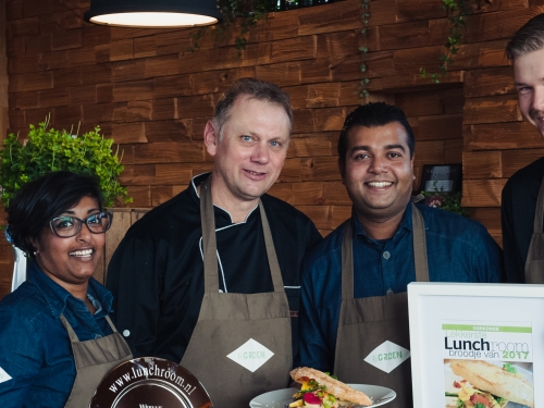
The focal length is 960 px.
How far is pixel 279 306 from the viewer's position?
2585mm

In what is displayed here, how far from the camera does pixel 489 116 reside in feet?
15.5

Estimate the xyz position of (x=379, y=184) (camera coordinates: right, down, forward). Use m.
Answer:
(0.28, -0.05, 2.49)

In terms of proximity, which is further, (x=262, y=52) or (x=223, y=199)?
(x=262, y=52)

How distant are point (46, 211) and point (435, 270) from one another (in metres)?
0.99

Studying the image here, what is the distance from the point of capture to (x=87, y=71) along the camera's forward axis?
671cm

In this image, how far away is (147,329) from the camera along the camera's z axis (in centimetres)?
258

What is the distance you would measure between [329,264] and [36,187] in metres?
0.78

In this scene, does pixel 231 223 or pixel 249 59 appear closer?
pixel 231 223

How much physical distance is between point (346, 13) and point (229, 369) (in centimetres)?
318

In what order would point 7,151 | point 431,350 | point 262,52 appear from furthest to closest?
point 262,52
point 7,151
point 431,350

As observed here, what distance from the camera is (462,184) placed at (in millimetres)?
4833

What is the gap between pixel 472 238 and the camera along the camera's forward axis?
2.51 meters

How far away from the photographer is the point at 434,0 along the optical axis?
16.1 ft

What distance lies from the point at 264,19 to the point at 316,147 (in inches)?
32.9

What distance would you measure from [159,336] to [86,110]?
4.37 meters

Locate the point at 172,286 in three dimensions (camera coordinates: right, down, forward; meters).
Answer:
(-0.26, 0.22, 2.59)

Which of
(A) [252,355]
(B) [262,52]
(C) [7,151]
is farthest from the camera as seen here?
(B) [262,52]

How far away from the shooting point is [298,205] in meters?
5.61

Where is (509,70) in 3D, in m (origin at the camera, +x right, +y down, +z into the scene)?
(1.16, -0.65, 4.63)

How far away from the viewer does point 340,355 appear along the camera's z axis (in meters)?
2.49

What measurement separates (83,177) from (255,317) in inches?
22.4
